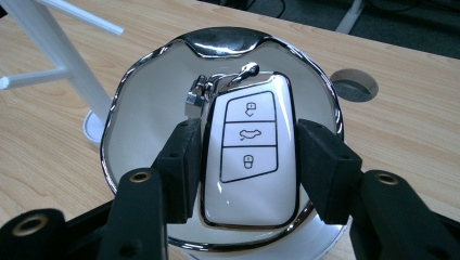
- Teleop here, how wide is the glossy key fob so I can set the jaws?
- about 3.6 cm
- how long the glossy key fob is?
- about 6.1 cm
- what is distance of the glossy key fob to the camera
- about 8.9 cm
